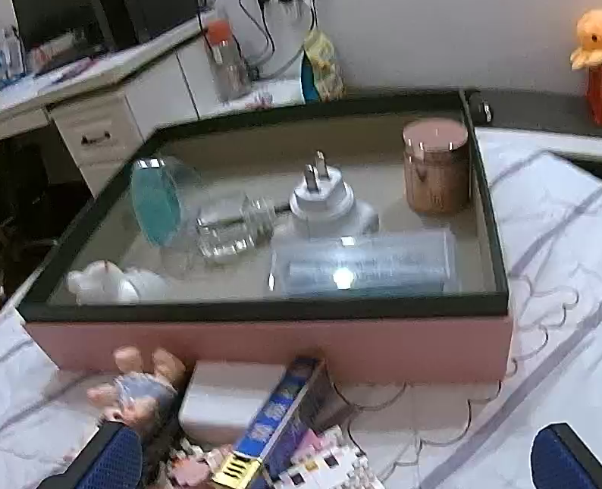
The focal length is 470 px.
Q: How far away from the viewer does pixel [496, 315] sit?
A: Around 182 mm.
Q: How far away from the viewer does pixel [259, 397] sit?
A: Around 211 mm.
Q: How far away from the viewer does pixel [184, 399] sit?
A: Around 219 mm.
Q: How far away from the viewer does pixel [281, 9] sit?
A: Around 1310 mm.
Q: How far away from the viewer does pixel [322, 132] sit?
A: Around 394 mm.
